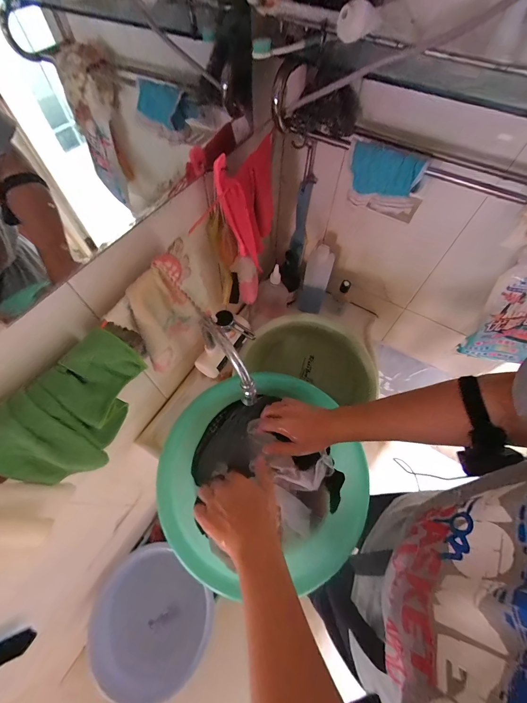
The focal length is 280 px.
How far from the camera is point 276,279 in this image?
67.8 centimetres

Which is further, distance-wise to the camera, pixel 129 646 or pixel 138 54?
pixel 129 646

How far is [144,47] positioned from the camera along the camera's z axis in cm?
55.0

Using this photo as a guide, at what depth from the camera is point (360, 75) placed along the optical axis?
0.335 m

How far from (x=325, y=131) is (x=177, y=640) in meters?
1.238

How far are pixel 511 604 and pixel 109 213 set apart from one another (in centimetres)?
193.3

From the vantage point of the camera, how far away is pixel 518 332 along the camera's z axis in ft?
1.798

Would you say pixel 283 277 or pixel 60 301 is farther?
pixel 283 277

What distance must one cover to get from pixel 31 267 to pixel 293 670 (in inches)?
38.55

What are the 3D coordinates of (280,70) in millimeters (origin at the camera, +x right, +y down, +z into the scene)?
(22, -375, 376)

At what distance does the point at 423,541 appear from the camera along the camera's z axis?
0.335 meters

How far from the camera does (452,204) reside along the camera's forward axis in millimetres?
449

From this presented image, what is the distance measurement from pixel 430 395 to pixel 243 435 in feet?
1.219

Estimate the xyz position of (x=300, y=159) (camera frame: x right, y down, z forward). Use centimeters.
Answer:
(7.1, -37.4, 55.0)

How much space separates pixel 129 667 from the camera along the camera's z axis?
0.713 meters

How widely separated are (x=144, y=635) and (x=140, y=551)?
192 millimetres

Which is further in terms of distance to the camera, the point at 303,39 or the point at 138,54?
the point at 138,54

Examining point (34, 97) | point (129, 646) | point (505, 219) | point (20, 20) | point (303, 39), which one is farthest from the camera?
point (34, 97)

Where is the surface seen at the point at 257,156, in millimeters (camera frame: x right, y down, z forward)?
(-9, -287, 414)

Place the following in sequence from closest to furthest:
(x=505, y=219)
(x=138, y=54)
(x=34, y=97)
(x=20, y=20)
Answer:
(x=505, y=219) → (x=138, y=54) → (x=20, y=20) → (x=34, y=97)

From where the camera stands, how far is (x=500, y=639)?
210 millimetres

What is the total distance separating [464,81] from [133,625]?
1.270 meters

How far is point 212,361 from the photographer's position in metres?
0.617
